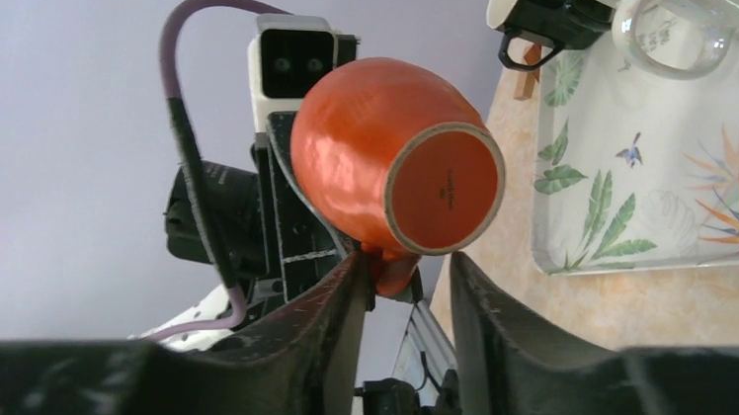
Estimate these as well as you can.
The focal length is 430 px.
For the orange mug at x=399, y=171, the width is 2.1 inches.
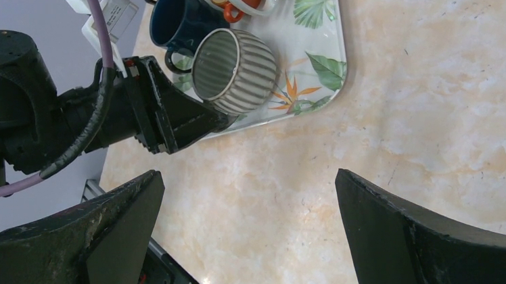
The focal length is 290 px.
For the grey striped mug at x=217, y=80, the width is 4.2 inches.
